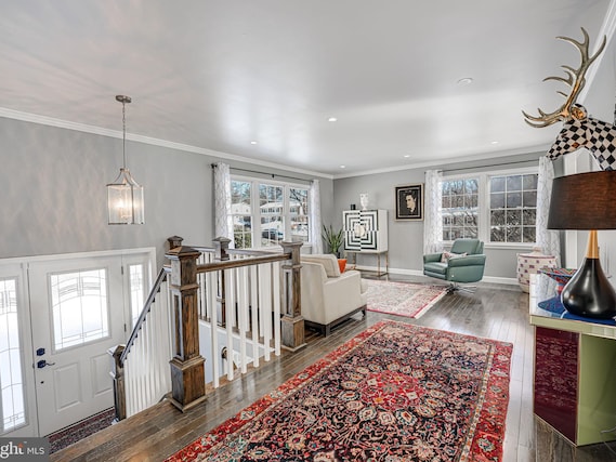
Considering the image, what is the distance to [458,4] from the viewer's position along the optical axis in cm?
167

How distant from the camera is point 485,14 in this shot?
1.74 m

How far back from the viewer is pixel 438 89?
276cm

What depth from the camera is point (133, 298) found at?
4.21 metres

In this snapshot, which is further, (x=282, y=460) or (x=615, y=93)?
(x=615, y=93)

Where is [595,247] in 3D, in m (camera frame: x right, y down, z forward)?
(1.51, 0.09, 1.44)

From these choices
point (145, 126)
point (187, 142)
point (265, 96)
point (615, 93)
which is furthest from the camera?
point (187, 142)

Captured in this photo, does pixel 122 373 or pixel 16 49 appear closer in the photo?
pixel 16 49

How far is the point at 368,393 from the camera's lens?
6.99 feet

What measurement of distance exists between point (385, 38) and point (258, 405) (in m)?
2.74

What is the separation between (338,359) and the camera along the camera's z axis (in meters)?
2.68

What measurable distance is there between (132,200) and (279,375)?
2272 millimetres

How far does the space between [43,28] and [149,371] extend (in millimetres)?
2788

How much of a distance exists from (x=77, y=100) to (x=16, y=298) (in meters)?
2.25

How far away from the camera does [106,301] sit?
156 inches

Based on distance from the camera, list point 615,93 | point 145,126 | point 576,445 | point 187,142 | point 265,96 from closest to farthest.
point 576,445 < point 615,93 < point 265,96 < point 145,126 < point 187,142

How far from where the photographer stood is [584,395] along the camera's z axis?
1561mm

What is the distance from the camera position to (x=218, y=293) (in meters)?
3.99

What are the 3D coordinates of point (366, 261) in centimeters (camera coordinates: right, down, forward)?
(155, 80, 752)

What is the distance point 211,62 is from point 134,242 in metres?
2.98

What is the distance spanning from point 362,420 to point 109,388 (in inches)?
144

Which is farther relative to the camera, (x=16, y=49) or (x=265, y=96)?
(x=265, y=96)

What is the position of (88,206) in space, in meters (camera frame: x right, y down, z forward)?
(-2.77, -0.31, 3.80)
